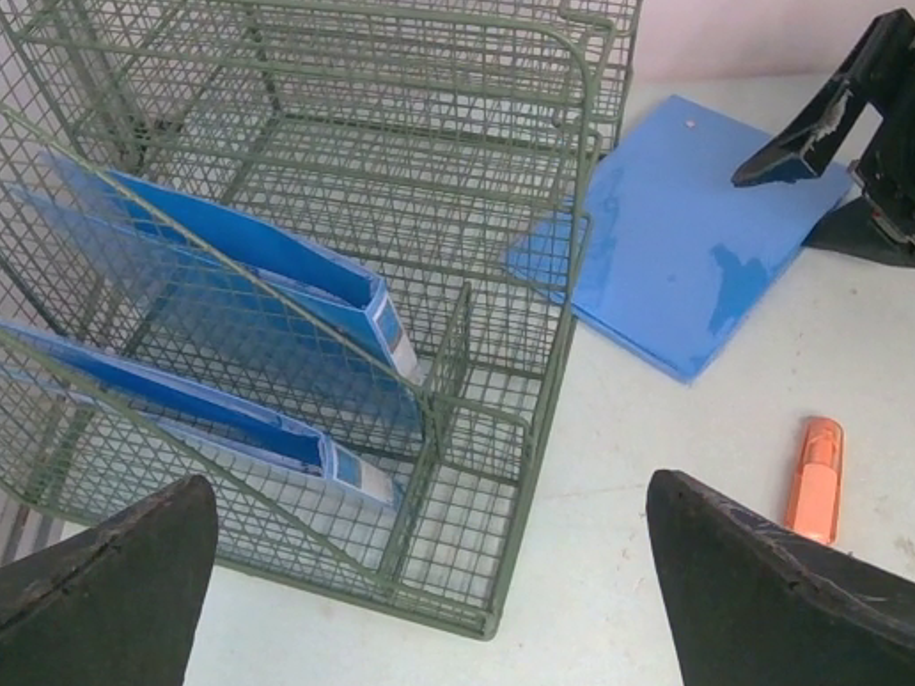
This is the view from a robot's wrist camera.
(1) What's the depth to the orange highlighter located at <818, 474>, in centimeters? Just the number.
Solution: 43.8
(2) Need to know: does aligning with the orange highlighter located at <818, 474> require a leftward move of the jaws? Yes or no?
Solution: No
